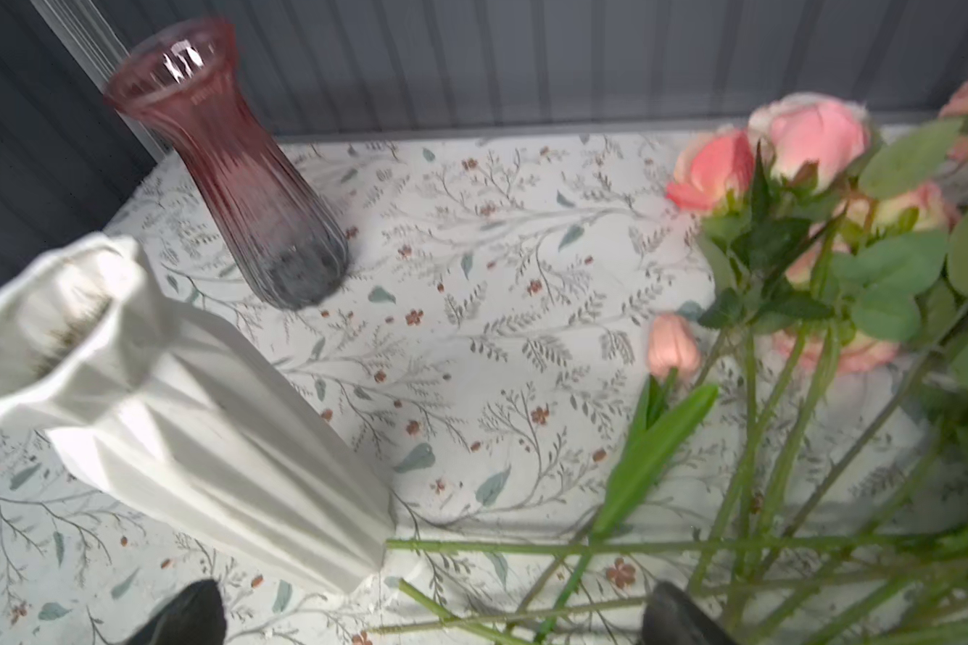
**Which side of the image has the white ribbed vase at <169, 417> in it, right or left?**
left

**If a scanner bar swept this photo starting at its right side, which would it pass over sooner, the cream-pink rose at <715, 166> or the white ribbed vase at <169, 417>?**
the cream-pink rose

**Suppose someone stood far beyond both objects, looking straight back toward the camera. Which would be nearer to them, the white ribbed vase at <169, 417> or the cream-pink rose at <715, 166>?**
the cream-pink rose

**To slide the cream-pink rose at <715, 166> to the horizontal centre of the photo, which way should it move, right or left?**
left

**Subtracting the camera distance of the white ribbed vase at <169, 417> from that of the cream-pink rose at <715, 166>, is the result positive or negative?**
positive

